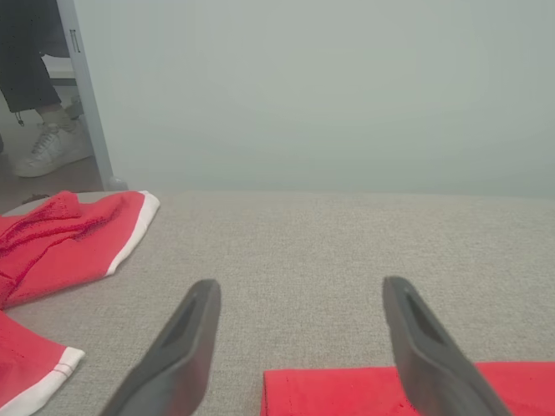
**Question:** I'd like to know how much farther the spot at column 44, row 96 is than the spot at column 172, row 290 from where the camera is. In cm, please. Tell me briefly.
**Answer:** My estimate is 120.9 cm.

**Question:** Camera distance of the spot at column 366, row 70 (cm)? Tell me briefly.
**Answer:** It's about 72.0 cm away.

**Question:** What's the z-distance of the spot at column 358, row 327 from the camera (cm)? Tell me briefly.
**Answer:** The camera is 27.7 cm from the spot at column 358, row 327.

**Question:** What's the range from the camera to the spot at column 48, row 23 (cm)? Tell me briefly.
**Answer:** Roughly 147.6 cm.

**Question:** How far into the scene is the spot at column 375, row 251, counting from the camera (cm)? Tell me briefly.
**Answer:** I'd estimate 36.0 cm.

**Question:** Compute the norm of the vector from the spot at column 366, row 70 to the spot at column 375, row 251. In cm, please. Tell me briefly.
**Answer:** My estimate is 45.4 cm.

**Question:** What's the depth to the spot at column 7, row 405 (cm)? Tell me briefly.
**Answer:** Estimated at 22.3 cm.

